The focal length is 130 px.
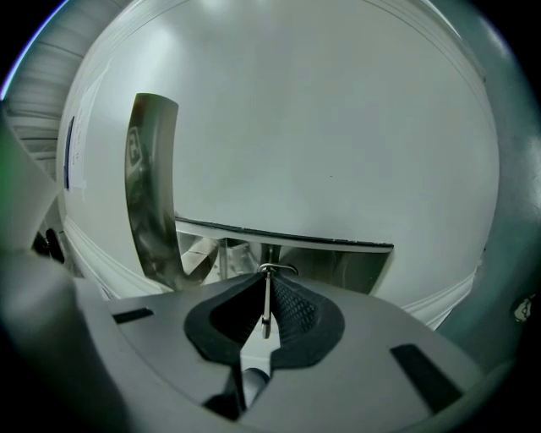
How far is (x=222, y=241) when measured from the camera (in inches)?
4.44

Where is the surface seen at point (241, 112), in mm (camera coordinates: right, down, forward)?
(-26, -89, 96)

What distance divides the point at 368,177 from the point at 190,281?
199mm

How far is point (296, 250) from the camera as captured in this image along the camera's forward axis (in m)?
0.13

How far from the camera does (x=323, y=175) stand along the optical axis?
0.349ft

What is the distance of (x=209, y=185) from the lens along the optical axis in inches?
4.45

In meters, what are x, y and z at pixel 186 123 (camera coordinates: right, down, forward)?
(-0.083, -0.088, 0.098)

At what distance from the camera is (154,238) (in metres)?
0.07

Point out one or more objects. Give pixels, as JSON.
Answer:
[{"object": "thin metal key", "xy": [266, 297]}]

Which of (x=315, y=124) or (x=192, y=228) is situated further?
(x=192, y=228)

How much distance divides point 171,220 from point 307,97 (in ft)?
0.50

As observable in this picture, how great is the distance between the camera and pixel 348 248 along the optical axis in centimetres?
11.5

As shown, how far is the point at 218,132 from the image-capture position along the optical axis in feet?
0.33

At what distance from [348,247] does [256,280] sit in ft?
0.31

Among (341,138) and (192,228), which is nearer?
(341,138)

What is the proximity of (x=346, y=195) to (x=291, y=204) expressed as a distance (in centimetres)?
5.4

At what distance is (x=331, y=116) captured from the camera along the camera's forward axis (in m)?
0.09
